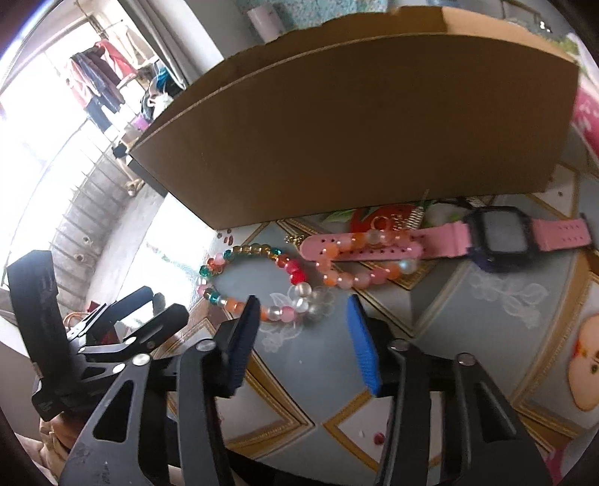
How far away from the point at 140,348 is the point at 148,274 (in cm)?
15.4

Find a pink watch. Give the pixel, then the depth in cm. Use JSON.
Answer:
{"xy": [498, 235], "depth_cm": 9.4}

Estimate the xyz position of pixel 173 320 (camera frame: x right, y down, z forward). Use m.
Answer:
(-0.081, 0.045, 0.117)

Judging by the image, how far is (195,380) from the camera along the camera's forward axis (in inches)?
2.23

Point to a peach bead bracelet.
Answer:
(359, 261)

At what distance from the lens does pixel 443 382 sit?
6.1cm

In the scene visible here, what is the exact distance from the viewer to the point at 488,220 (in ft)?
0.330

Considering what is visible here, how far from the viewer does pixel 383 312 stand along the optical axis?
11.8cm

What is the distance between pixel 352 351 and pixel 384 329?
3.3 centimetres

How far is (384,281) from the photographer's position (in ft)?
0.415

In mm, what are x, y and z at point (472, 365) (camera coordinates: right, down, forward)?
(61, 44, 59)

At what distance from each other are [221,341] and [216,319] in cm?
8.2

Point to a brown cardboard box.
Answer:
(356, 123)

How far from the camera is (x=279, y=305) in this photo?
14.2cm

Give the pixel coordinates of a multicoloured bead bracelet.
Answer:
(258, 276)

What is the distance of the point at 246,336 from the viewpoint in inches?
3.58

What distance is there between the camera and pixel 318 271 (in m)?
0.139

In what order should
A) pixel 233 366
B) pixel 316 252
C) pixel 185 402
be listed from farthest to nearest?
pixel 316 252 > pixel 233 366 > pixel 185 402

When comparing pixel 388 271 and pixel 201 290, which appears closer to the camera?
pixel 388 271

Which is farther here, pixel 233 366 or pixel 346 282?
pixel 346 282

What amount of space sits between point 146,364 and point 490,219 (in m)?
0.179
